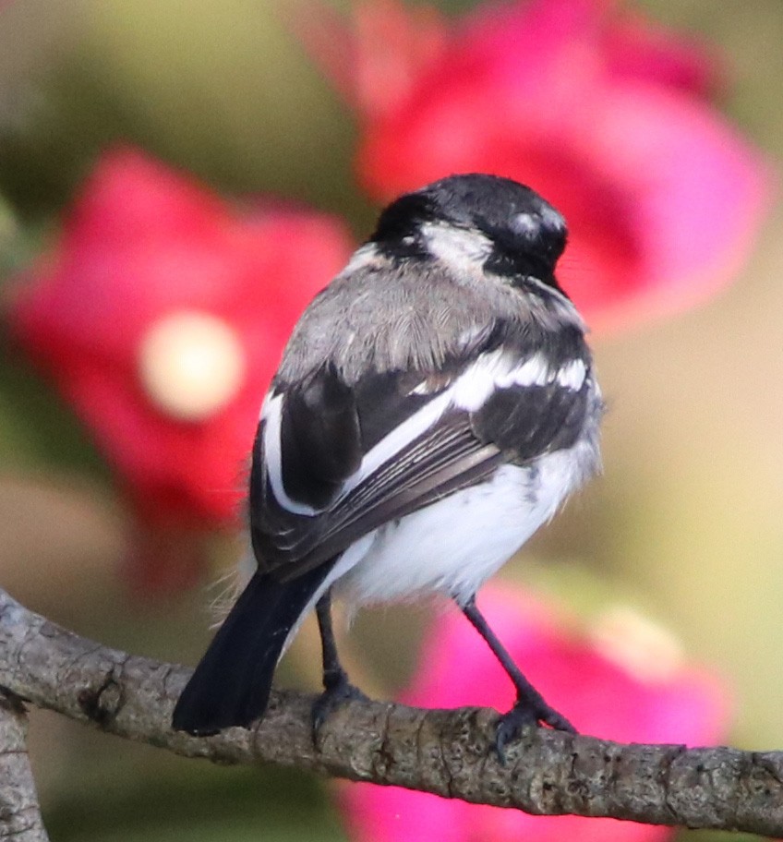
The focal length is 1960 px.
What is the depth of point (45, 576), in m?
0.40
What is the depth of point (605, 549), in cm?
39.5
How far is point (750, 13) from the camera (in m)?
0.40
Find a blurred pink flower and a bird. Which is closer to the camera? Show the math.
Blurred pink flower: at (174, 326), depth: about 40.6 cm
Bird: at (413, 440), depth: about 30.9 cm
Depths: 30.9 < 40.6
Answer: bird
